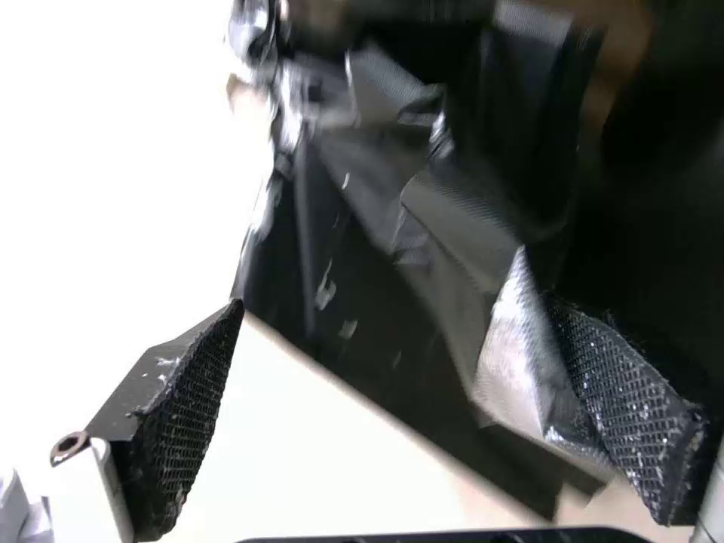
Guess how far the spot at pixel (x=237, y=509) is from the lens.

29.1 centimeters

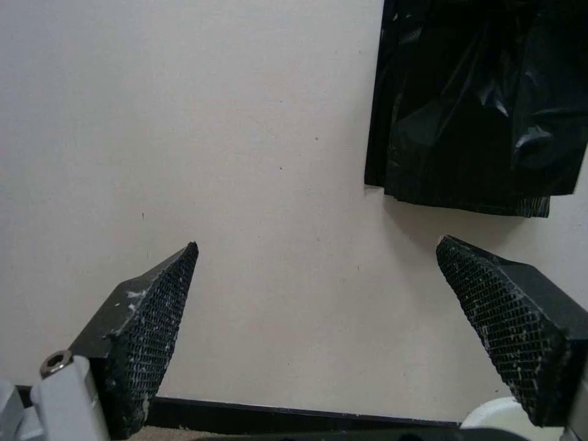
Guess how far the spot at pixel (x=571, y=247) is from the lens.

51.5 centimeters

